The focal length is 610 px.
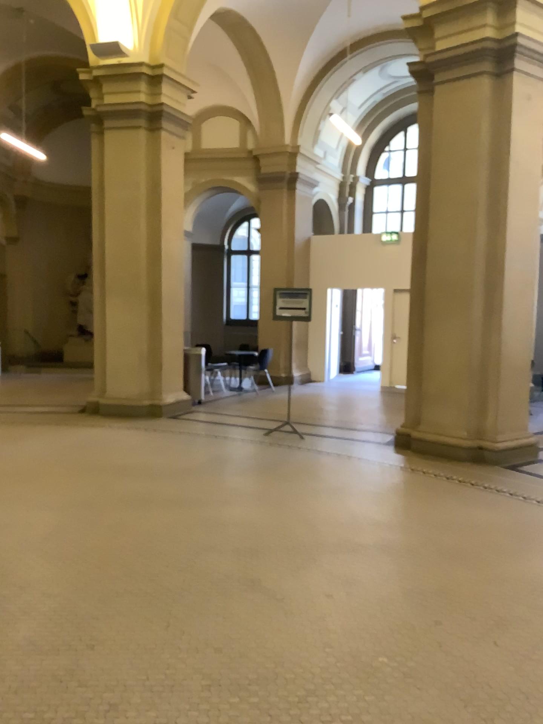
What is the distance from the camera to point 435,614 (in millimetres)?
3154

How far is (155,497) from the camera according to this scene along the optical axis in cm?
482

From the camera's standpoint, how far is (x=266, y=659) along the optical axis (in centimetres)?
272

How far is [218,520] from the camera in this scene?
4.39 meters

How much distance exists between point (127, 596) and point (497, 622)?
192 centimetres

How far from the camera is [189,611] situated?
3.12m

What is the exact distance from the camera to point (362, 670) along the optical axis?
104 inches

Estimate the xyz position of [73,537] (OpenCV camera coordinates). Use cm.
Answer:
(-130, 121, 402)

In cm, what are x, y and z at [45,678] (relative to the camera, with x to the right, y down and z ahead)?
(-94, 136, 254)

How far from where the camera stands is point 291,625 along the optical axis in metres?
3.01

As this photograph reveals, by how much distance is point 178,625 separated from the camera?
117 inches

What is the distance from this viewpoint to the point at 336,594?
3336 mm

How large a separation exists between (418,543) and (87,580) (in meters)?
2.12

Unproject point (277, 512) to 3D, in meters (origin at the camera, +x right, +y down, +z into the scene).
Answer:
(0.05, 1.19, 4.60)
